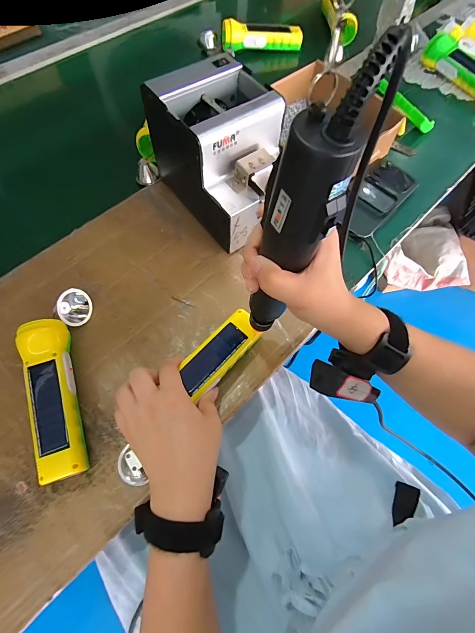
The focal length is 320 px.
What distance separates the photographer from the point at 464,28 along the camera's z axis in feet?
2.126

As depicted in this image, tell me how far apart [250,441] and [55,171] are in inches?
38.64

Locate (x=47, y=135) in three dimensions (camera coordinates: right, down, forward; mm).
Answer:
(-530, -505, 903)

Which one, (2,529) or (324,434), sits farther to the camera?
(324,434)

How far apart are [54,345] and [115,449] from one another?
132mm

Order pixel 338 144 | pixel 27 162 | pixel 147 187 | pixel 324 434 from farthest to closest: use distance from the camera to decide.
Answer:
pixel 27 162
pixel 147 187
pixel 324 434
pixel 338 144

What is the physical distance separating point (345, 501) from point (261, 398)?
150 millimetres

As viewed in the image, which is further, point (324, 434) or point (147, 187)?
point (147, 187)

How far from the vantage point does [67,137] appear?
940 millimetres

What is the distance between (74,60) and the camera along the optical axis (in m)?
0.854

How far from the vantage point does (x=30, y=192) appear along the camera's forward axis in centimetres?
93.9

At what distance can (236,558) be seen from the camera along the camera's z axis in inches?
14.00

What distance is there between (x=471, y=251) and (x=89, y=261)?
47.65 inches

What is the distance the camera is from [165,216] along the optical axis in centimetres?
47.8

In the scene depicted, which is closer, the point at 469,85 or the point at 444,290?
the point at 469,85

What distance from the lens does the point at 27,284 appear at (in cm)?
42.4

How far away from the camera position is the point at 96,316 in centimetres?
40.6

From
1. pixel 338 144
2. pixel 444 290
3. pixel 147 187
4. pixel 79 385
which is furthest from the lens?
pixel 444 290

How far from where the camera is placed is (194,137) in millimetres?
349

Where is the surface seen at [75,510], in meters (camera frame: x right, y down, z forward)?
(-0.160, 0.192, 0.319)

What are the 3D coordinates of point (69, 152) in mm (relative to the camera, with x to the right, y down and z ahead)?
(-499, -487, 964)

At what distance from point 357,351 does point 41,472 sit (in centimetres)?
31.9

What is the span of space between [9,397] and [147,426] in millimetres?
199
